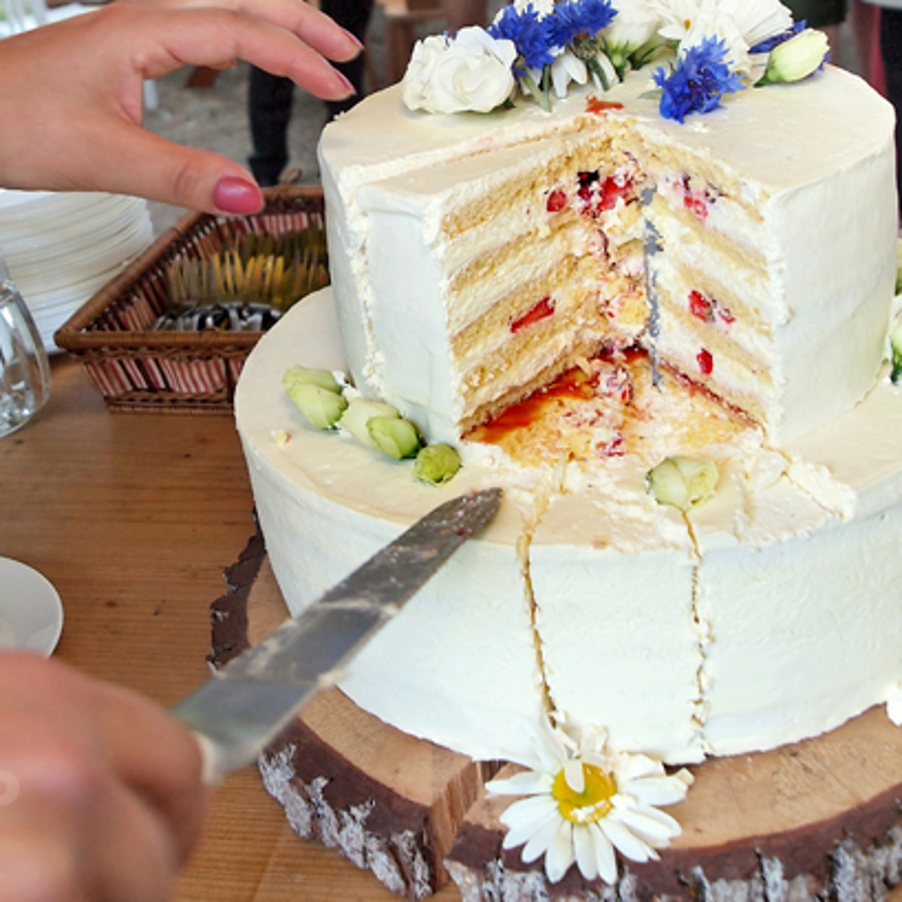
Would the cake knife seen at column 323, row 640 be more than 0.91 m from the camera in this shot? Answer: no
